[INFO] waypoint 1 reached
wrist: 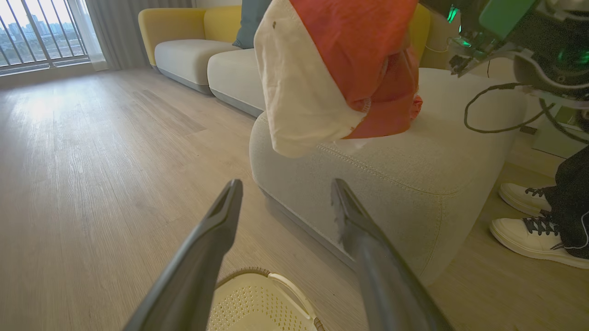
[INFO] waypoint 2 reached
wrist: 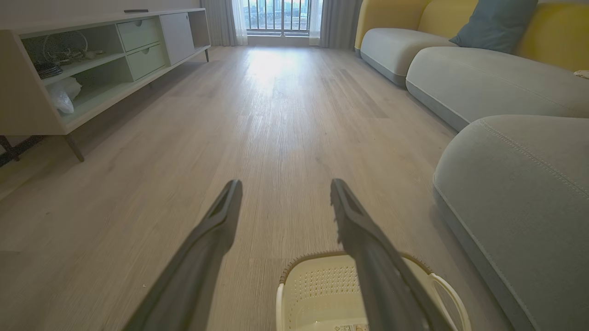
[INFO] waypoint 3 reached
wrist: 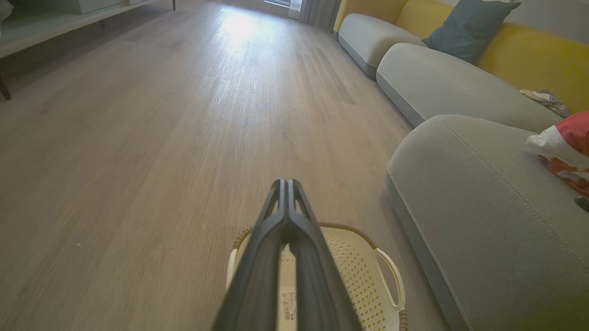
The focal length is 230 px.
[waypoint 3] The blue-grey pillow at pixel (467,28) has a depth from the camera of 58.3 in.
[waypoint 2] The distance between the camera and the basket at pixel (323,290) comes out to 19.3 in.
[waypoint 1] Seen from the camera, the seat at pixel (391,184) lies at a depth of 15.4 in.
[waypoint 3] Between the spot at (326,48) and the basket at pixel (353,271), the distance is 89.3 in.
